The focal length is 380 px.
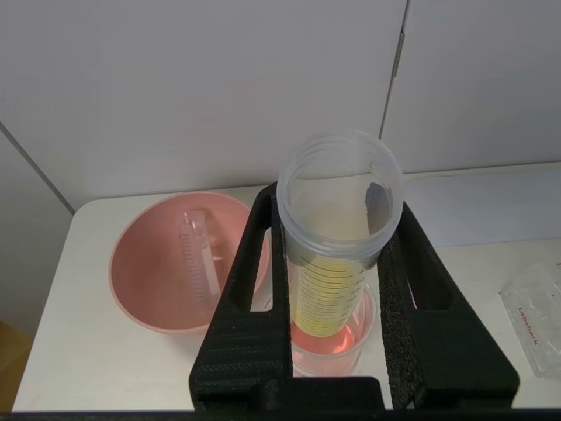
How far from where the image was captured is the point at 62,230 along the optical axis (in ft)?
1.83

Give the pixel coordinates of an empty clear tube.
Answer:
(199, 256)

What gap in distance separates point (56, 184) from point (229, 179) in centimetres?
20.8

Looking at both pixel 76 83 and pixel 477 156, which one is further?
pixel 477 156

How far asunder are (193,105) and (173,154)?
0.08 meters

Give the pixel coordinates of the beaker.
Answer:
(331, 357)

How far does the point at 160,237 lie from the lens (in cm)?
41.1

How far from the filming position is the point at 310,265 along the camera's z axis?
0.363 feet

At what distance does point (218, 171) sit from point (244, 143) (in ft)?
0.19

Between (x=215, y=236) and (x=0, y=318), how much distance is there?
780mm

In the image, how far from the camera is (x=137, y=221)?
1.265ft

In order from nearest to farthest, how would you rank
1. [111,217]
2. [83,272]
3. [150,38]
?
1. [150,38]
2. [83,272]
3. [111,217]

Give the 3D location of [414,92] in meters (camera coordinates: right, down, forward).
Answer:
(0.143, -0.126, 0.395)

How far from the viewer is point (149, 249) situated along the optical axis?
0.40m

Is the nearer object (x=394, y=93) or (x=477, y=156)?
(x=394, y=93)

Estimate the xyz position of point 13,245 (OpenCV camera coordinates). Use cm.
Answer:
(-41.3, 5.5, 59.9)

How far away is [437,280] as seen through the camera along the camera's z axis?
0.09 metres

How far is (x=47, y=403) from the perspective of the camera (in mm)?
364

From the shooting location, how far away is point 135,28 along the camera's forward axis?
1.058 feet
